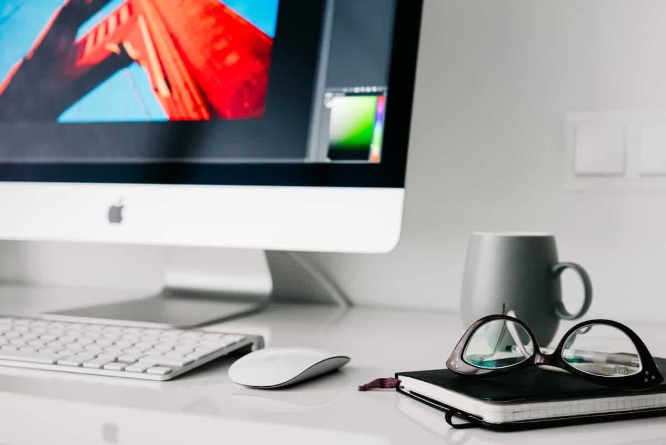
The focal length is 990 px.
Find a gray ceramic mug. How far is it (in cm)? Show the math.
Location: (518, 281)
Edges: (466, 261), (587, 308)
Size in the image = sqrt((587 - 466)^2 + (308 - 261)^2) = 130 px
Actual size ≈ 12.5 cm
Depth = focal length * actual size / size in the image = 990 * 12.5 / 130 = 95.2 cm
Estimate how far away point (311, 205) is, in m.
0.999
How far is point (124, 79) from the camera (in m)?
1.105
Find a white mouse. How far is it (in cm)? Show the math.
Location: (283, 366)
Edges: (229, 373), (349, 358)
Size in the image = sqrt((349 - 229)^2 + (373 - 358)^2) = 121 px
Actual size ≈ 9.8 cm
Depth = focal length * actual size / size in the image = 990 * 9.8 / 121 = 80.2 cm
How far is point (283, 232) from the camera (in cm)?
100.5
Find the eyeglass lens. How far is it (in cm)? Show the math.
Location: (602, 352)
Edges: (564, 343), (640, 360)
Size in the image = sqrt((640 - 564)^2 + (360 - 343)^2) = 78 px
Actual size ≈ 5.9 cm
Depth = focal length * actual size / size in the image = 990 * 5.9 / 78 = 74.9 cm
